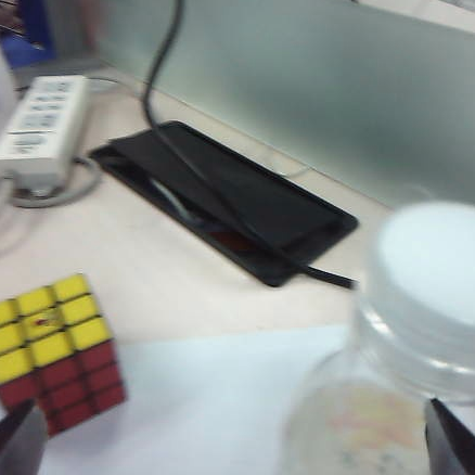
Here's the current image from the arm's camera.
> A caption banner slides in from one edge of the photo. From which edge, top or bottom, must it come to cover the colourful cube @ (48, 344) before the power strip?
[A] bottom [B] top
A
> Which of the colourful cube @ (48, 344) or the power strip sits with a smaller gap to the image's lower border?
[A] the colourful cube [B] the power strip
A
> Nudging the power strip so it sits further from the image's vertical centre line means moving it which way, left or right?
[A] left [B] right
A
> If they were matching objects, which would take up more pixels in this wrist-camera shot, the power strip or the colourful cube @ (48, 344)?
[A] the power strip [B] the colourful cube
B
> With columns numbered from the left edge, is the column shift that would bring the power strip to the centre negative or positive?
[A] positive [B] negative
A
